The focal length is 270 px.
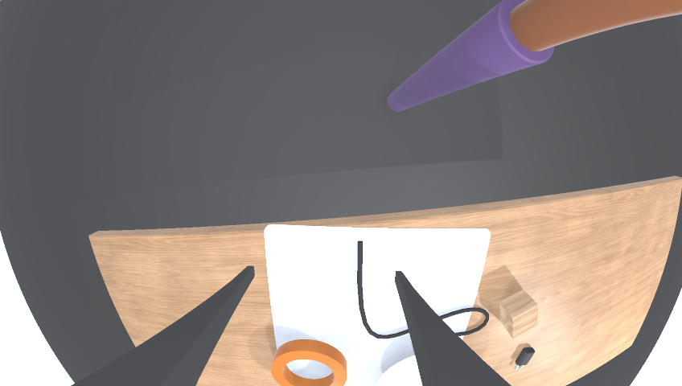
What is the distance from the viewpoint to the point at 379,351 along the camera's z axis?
34.5 centimetres

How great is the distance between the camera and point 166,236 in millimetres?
315

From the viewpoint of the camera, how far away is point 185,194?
1228 millimetres

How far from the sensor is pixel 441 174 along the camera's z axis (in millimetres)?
1180

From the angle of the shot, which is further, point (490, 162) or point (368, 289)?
point (490, 162)

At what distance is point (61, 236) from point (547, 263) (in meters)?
2.750

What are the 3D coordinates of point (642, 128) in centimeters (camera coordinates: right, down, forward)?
(217.9, -46.8, 105.4)

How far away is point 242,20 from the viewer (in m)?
1.039

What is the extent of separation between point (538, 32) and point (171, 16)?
5.129 ft

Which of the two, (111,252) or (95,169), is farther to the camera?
(95,169)

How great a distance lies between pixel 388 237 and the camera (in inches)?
12.03

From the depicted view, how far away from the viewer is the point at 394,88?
1102mm

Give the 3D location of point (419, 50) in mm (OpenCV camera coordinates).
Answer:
(347, -631, 1060)

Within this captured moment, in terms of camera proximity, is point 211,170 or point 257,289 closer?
point 257,289

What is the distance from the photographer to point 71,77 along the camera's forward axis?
1.075 m

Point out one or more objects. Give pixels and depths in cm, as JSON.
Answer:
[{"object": "cube", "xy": [519, 313], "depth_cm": 28.6}, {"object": "plug", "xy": [524, 357], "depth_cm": 33.6}]

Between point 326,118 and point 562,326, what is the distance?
1085 mm

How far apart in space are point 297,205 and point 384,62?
744mm
